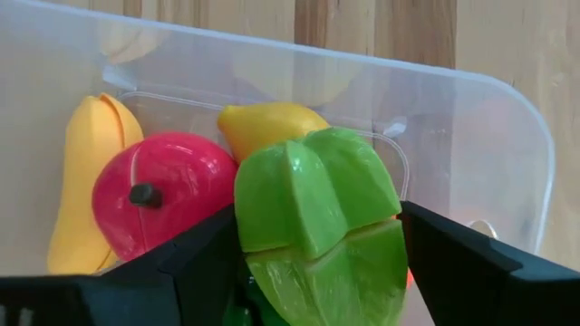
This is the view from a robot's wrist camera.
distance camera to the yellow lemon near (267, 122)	4.6 inches.
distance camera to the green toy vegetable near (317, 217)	3.2 inches.
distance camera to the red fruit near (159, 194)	4.1 inches.
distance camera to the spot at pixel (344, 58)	6.2 inches.
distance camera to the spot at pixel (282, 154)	3.3 inches.
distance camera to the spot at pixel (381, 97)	6.3 inches.
